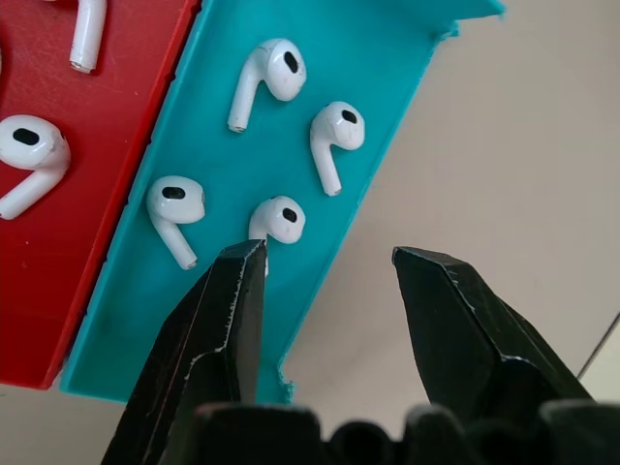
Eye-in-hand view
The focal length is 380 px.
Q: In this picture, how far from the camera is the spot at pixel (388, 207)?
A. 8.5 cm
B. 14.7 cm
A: B
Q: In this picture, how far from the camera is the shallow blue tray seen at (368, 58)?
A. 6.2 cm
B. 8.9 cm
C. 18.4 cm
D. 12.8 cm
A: D
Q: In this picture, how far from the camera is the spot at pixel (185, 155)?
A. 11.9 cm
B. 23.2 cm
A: A
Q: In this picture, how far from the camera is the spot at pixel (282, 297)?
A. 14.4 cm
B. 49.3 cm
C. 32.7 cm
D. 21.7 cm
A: A
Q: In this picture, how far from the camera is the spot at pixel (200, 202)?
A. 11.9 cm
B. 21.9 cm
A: A
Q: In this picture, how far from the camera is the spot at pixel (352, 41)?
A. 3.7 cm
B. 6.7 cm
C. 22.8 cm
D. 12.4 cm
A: D
